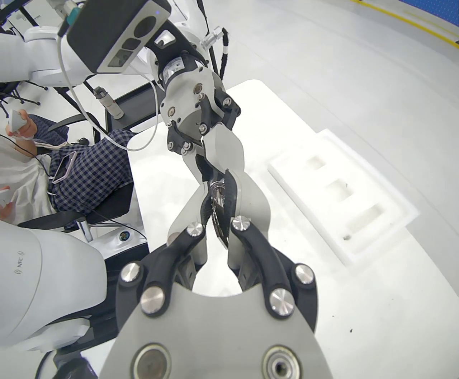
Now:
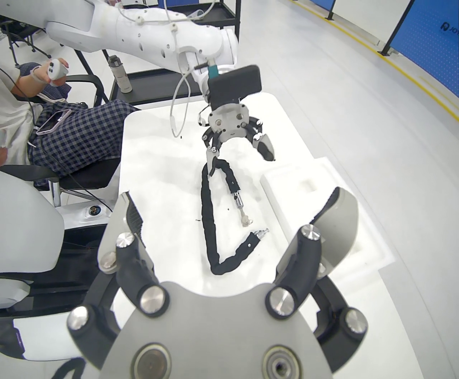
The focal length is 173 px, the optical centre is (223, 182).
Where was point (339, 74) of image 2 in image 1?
[320, 34]
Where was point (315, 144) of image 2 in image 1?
[314, 113]
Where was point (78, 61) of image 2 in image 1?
[66, 102]
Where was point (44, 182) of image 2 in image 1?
[73, 224]
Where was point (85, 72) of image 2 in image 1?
[77, 112]
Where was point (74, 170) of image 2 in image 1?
[96, 205]
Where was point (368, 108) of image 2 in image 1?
[360, 60]
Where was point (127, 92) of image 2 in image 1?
[120, 118]
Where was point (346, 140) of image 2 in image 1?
[346, 99]
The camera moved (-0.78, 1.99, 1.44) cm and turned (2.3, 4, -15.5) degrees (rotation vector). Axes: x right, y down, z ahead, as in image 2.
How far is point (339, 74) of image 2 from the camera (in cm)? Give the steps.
Same point in image 1: (320, 34)
Lens distortion: too large to triangulate
Depth by eye ~ 181.8 cm
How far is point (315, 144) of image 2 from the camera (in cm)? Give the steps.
Same point in image 1: (314, 113)
Lens distortion: small
With the camera's turn undone = (314, 113) rotated by (-2.3, -4, 15.5) degrees = (312, 147)
Parallax in x = 312 - 315 = -3 px, too small to triangulate
Depth by eye ~ 132.2 cm
